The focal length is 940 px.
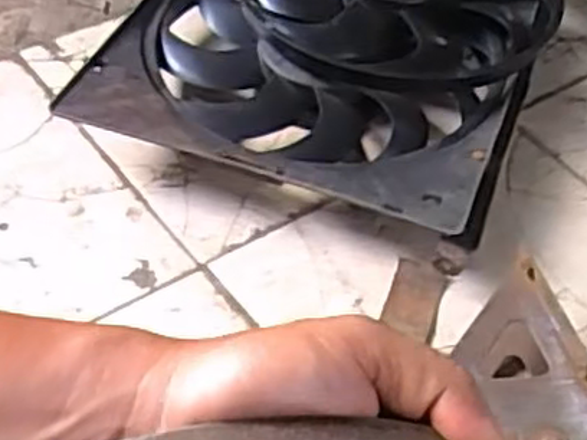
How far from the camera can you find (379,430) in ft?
0.904

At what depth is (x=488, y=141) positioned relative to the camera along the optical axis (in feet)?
2.972

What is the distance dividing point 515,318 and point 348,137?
32.2cm

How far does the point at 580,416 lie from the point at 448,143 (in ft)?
1.074

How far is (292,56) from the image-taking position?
974mm

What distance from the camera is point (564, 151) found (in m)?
0.993

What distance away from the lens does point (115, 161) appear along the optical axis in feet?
3.162

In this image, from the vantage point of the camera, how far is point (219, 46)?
104.2 cm

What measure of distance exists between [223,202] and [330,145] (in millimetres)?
142

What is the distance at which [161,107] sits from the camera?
92.8cm

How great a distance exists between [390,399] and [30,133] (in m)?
0.797

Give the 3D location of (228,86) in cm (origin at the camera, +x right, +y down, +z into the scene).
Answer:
(-6.9, -14.2, 100.4)

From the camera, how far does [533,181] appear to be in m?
0.964

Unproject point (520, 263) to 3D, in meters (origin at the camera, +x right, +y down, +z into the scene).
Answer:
(0.190, 0.037, 0.775)

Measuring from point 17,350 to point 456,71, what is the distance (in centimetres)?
73.1

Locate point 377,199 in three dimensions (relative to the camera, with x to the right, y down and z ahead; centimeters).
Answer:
(7.8, -1.9, 85.7)

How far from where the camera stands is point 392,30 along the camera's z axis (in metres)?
1.006
